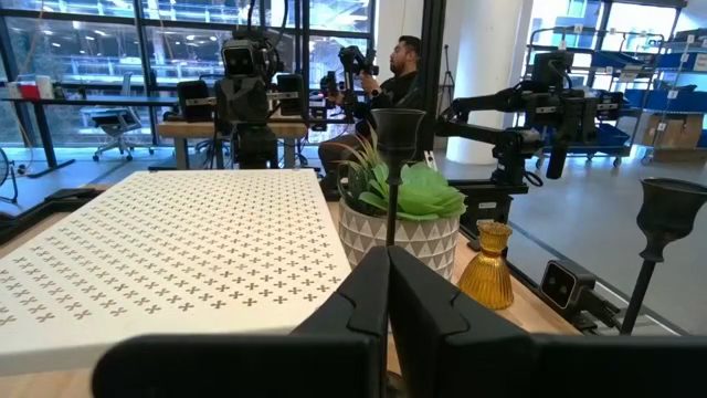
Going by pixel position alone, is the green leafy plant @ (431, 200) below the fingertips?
no
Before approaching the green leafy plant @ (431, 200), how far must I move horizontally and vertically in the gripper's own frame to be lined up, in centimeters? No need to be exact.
right: 6 centimeters, down: 6 centimeters
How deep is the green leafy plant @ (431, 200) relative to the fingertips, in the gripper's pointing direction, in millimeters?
228 millimeters
